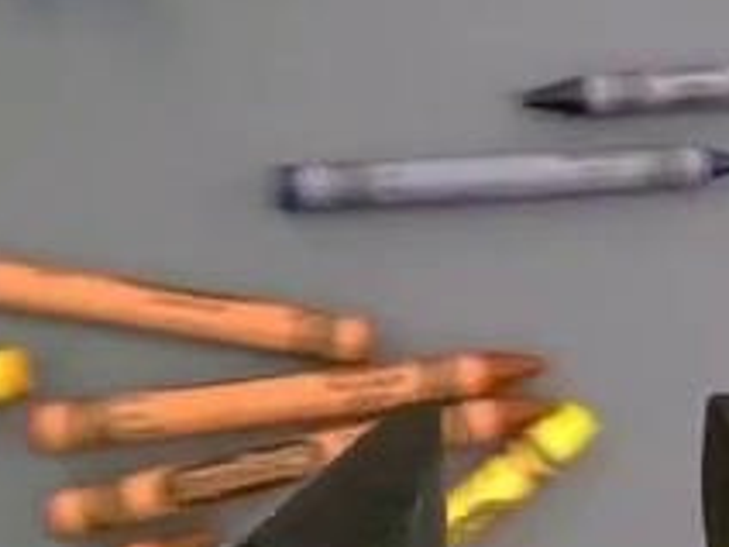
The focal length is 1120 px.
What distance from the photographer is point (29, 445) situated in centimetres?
19.8

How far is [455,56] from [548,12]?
0.85 inches

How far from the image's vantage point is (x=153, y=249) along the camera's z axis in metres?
0.20

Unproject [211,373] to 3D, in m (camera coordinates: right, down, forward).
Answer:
(-0.027, 0.018, 0.203)

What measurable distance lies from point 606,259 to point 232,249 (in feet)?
0.23

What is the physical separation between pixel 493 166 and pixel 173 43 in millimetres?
64

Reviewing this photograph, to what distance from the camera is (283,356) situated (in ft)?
0.67

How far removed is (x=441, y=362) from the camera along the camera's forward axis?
203 mm

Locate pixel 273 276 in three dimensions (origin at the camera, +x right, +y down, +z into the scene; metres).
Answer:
(-0.016, 0.001, 0.207)

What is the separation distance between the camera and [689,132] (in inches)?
8.64

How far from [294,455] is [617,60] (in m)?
0.10

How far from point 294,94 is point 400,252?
0.117 ft

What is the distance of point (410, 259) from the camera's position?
0.21 metres

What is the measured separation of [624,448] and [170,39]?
114 millimetres

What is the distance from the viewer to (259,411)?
0.646ft

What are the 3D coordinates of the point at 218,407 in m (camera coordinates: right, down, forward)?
(-0.025, 0.023, 0.196)

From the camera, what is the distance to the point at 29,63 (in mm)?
208

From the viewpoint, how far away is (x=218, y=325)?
0.651ft
